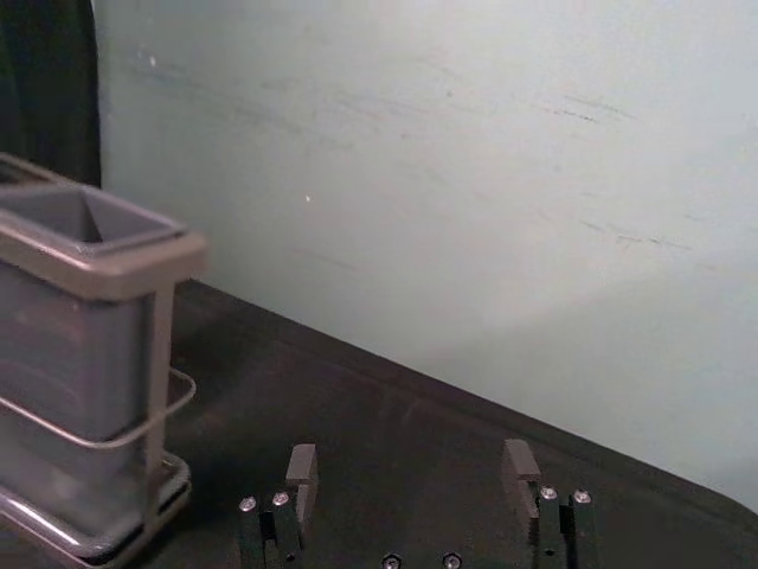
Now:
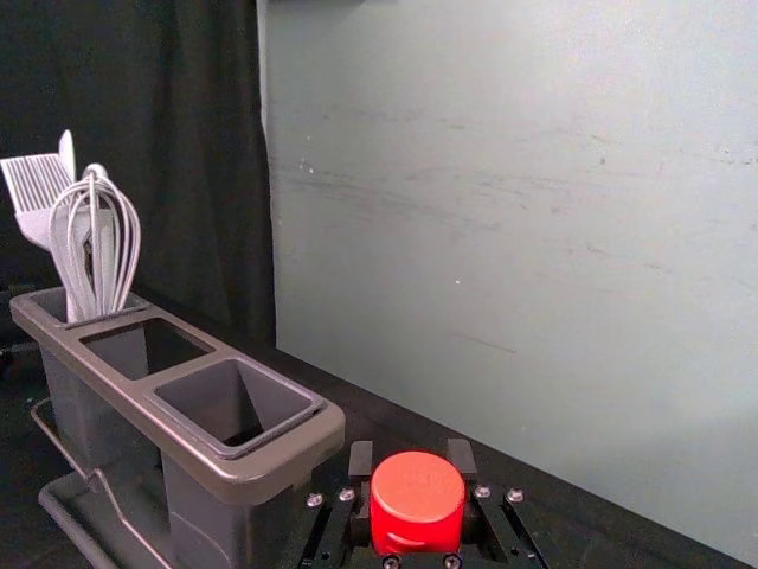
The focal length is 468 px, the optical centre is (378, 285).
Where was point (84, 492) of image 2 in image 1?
out of view
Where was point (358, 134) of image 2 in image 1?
[210, 27]
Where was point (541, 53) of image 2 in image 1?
out of view
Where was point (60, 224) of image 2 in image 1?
out of view
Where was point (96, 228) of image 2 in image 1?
out of view
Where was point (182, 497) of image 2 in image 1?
[17, 323]
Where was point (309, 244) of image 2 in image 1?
[147, 147]
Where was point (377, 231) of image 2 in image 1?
[226, 139]
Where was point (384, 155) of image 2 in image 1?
[239, 56]
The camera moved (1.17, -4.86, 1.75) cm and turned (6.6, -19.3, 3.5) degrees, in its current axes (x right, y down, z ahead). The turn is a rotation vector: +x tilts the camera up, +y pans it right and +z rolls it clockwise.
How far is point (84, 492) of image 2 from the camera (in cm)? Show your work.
Match in image 1: out of view, so can't triangulate
Estimated depth ≈ 34.4 cm
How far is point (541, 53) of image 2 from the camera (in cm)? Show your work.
Match in image 1: out of view, so can't triangulate
Estimated depth ≈ 60.7 cm
